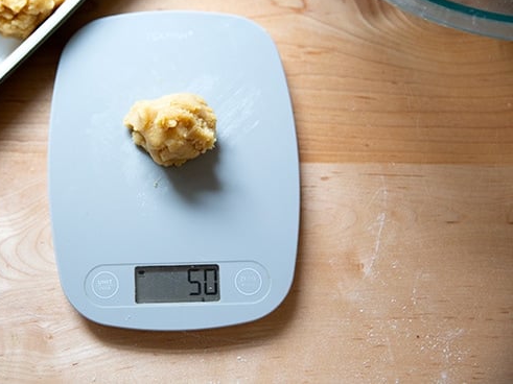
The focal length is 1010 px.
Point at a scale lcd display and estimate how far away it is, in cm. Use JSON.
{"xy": [177, 284], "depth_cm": 64.4}
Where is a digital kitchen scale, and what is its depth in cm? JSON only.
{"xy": [189, 206], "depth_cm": 65.0}
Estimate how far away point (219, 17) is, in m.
0.674
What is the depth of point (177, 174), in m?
0.654
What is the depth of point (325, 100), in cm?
67.7
